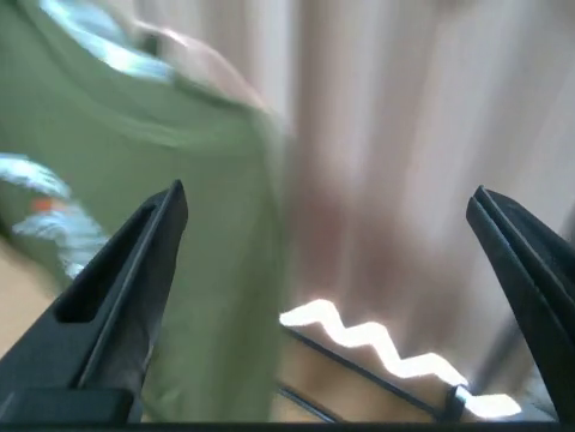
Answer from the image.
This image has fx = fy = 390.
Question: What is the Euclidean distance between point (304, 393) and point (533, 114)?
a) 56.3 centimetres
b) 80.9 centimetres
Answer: b

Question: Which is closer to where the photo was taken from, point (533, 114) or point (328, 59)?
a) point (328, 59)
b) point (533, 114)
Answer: b

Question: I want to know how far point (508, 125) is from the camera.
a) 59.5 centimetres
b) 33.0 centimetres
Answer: a

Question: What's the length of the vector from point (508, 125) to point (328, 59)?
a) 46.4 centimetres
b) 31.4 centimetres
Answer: b

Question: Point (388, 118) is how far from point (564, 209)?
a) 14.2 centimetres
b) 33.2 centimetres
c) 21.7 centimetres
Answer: b

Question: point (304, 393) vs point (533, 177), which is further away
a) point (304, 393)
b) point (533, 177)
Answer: a

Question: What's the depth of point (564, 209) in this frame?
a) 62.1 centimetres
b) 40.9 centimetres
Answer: a

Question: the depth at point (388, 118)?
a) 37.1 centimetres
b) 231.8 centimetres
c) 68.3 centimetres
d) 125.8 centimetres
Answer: c

